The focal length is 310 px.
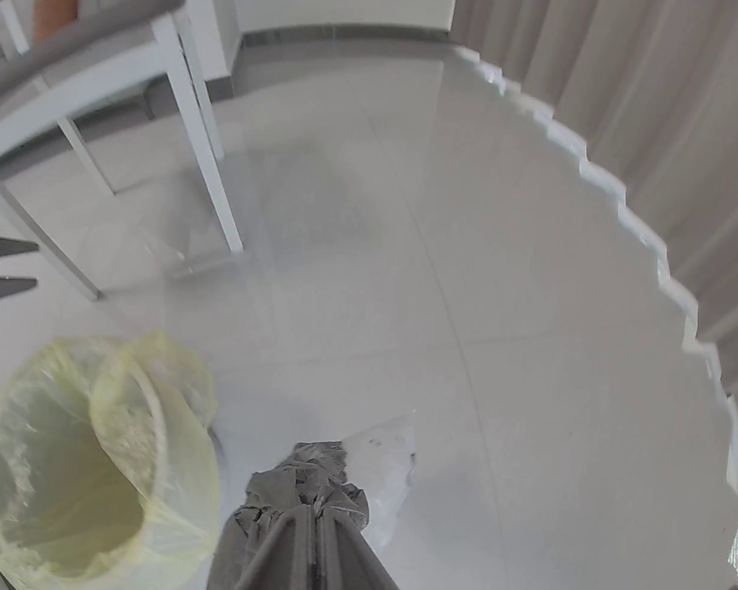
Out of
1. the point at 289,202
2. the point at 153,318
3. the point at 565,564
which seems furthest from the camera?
the point at 289,202

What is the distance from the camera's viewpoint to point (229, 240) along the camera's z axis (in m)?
0.56

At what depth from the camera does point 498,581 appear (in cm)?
31.5

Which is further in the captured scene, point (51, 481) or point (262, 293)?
point (262, 293)

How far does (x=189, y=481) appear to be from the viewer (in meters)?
0.18

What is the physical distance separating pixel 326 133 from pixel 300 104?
0.24 metres

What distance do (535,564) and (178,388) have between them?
53.8cm

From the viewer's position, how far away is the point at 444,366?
0.49 meters

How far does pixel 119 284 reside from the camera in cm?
52.3

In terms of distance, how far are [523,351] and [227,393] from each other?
50.8 cm

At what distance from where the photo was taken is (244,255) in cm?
58.4

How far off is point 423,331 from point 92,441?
0.52m

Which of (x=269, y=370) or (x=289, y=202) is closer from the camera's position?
(x=269, y=370)

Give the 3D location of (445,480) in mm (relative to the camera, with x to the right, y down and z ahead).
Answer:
(120, 258, 394)

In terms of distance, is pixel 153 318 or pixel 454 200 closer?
pixel 153 318

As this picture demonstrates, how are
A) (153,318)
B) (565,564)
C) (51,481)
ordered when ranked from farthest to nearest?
(153,318)
(565,564)
(51,481)

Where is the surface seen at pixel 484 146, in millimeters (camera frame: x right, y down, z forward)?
(352, -449, 903)

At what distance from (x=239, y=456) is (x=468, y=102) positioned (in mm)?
1315

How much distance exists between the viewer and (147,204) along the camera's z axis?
0.66 m

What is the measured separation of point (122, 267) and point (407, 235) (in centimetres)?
61.7

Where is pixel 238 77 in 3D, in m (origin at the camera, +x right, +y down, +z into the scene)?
(-0.506, -0.958, 1.142)

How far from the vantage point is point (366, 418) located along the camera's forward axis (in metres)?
0.43

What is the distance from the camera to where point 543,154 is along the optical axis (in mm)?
936
